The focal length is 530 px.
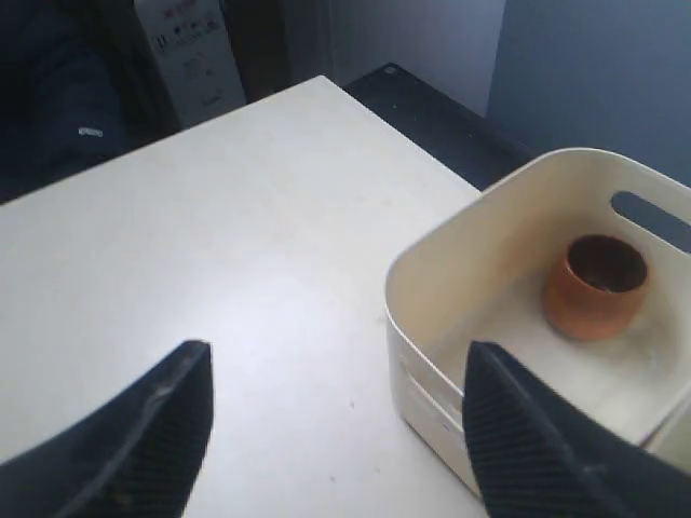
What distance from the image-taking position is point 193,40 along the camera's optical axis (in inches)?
55.93

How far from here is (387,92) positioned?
1.069 meters

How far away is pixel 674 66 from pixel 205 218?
0.620 metres

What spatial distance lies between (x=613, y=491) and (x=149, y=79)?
5.249ft

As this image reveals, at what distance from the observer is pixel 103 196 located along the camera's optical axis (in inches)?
25.25

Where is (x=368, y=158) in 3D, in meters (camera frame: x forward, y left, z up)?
(0.656, -0.031, 0.097)

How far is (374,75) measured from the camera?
1.118 meters

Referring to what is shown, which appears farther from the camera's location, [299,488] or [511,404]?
[299,488]

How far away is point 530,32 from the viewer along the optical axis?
2.862 ft

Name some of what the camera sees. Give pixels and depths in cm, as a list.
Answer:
- dark cabinet (257,49): 173.7 cm
- wooden cup (596,285): 44.4 cm

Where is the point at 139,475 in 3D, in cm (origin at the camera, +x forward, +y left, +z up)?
(8.0, 3.0, -3.6)

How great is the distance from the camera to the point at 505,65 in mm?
952

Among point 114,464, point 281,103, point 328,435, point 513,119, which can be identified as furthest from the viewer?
point 513,119

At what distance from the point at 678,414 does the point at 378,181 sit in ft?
1.318

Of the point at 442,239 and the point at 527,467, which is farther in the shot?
the point at 442,239

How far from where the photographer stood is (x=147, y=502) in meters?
0.083

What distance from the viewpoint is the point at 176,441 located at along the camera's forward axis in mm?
96

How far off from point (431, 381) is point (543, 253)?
23.1cm
